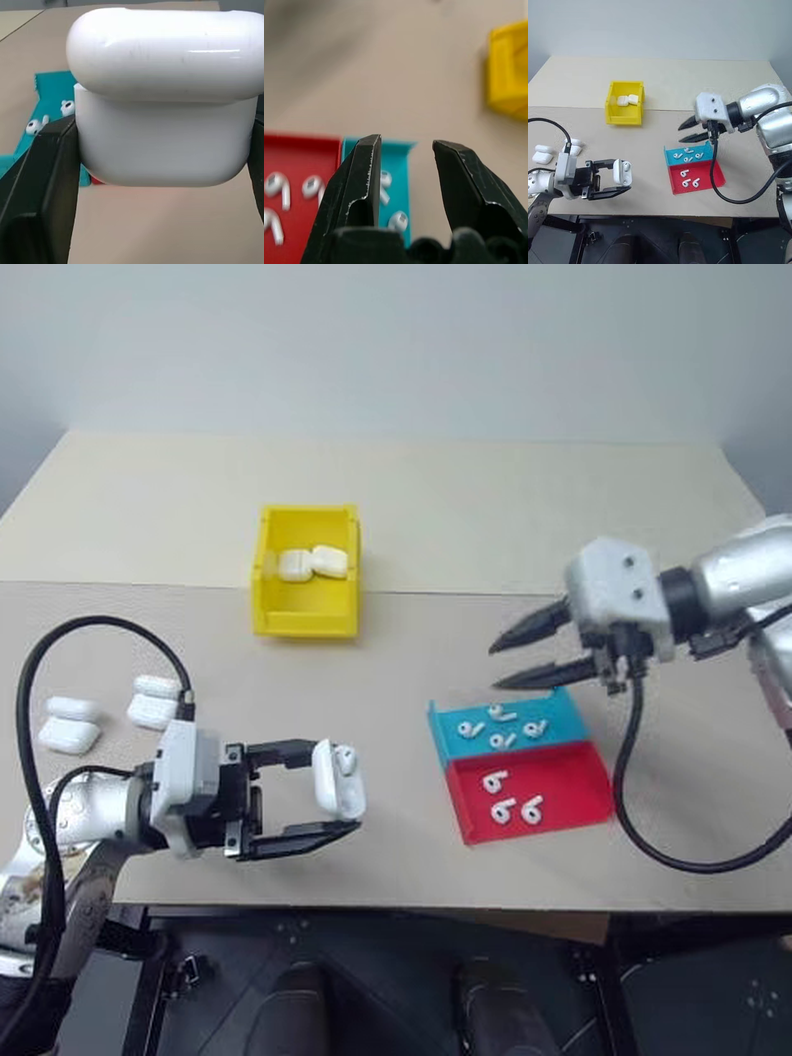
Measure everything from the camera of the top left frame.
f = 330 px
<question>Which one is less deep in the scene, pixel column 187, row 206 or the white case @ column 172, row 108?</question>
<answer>the white case @ column 172, row 108</answer>
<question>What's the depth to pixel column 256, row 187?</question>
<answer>3.5in</answer>
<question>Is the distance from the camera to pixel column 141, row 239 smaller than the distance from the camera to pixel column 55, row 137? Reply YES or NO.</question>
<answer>NO</answer>
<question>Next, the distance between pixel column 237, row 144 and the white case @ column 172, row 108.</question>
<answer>0.8in</answer>
